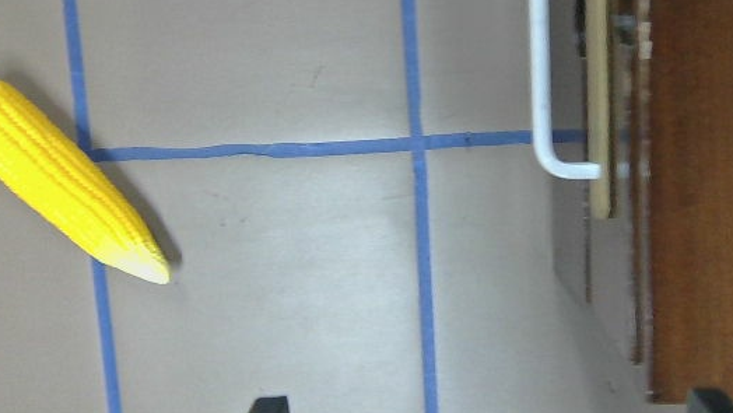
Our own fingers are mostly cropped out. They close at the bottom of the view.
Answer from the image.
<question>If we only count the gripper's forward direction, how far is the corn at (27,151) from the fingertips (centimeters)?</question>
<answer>Roughly 27.6 cm</answer>
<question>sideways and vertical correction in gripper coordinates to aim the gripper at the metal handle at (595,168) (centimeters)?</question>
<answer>Right 6.6 cm, up 4.2 cm</answer>
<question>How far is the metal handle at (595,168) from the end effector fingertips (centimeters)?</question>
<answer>Roughly 18.4 cm</answer>
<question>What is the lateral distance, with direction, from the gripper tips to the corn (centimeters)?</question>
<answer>Left 28.6 cm</answer>
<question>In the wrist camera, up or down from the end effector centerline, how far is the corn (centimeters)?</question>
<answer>Up 4.2 cm</answer>
